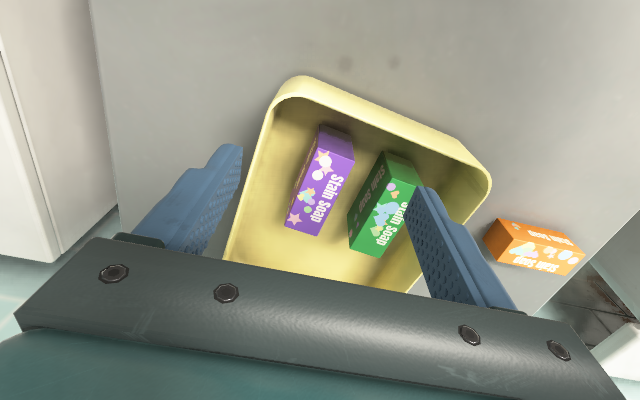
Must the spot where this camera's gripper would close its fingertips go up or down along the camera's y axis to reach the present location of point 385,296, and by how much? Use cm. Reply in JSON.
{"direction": "down", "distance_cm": 3.0}

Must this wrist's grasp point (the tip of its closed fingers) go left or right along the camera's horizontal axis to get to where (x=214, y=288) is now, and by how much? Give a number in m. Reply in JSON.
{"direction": "left", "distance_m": 0.024}

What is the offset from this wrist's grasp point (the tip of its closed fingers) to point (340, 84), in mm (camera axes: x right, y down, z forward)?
(15, -99, 129)

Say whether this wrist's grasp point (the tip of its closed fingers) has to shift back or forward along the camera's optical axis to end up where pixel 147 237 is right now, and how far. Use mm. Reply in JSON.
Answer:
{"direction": "back", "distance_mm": 75}

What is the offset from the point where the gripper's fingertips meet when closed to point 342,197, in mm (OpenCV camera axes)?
(22, 6, 193)

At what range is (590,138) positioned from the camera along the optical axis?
303 millimetres

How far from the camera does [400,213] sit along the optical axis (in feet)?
0.92

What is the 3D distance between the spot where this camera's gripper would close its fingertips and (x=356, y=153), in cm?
17.1

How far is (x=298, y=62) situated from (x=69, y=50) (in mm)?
311

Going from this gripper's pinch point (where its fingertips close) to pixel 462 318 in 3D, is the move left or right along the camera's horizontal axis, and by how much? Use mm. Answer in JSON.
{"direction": "right", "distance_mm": 27}

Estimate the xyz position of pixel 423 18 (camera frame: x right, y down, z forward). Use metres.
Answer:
(0.086, -0.151, 0.251)

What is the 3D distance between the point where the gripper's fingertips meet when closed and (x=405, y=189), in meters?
0.14

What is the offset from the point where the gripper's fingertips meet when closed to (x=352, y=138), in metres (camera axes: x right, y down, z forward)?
(0.029, -0.054, 0.154)

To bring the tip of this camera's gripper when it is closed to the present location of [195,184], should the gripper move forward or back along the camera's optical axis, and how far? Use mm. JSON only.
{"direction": "back", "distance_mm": 46}

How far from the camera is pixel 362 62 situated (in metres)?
0.27

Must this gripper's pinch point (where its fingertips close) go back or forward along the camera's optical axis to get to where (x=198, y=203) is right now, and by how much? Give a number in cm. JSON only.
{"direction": "back", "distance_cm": 5.3}

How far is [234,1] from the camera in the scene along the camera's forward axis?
0.25m

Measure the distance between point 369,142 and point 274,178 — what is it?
110mm

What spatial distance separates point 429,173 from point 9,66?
443 mm

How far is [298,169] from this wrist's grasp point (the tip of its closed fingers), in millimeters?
179
